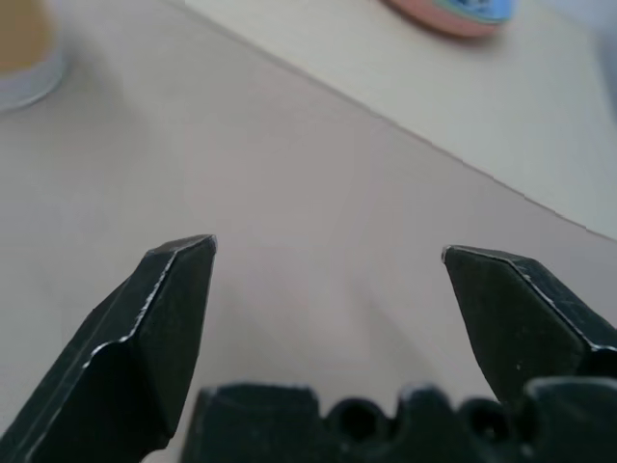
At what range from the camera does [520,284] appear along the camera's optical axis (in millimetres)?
71

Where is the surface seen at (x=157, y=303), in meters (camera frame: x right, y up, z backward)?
(-0.024, -0.012, -0.063)

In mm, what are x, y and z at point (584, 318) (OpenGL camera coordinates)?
(46, -14, -62)

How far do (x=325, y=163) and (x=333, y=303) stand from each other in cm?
9.5

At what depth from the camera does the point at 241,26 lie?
0.859 feet

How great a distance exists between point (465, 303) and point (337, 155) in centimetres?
15.5

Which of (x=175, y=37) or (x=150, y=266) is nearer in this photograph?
(x=150, y=266)

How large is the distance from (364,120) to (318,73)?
48mm

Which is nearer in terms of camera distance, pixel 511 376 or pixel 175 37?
pixel 511 376

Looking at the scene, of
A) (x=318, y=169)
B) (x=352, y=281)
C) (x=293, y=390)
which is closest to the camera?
(x=293, y=390)

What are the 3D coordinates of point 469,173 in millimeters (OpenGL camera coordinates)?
(120, 42, -275)

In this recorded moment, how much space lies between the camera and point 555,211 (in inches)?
11.41

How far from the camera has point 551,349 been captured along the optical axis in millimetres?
64

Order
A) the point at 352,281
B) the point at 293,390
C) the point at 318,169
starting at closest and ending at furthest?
the point at 293,390 < the point at 352,281 < the point at 318,169

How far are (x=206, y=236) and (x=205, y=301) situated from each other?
0.018 meters

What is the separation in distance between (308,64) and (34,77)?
0.548ft

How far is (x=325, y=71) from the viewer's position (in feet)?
0.893

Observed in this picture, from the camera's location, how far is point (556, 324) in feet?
0.205

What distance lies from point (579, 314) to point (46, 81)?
0.223 meters

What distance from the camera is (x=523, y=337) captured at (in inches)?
2.75

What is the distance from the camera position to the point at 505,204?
0.273 metres

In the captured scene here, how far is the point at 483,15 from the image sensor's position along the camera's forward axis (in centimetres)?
34.7

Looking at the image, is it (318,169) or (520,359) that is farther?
(318,169)
